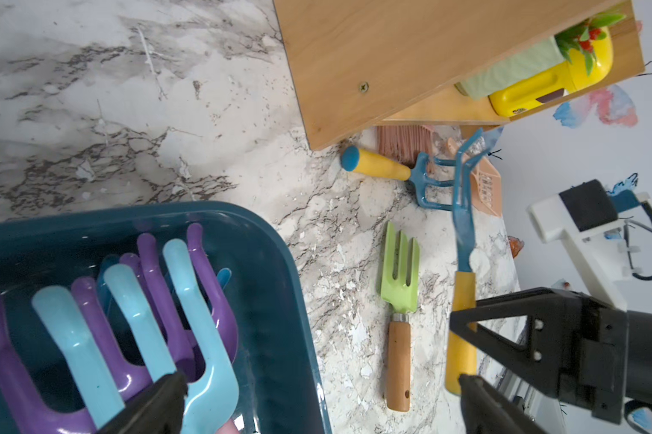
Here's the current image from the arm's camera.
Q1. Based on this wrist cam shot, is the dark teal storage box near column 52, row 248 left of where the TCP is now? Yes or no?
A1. yes

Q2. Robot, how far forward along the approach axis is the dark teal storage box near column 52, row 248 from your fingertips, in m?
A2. around 0.046 m

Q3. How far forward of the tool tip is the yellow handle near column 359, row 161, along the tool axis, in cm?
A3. around 22.7 cm

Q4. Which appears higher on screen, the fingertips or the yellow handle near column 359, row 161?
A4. the yellow handle near column 359, row 161

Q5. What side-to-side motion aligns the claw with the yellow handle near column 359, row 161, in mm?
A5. right by 41 mm

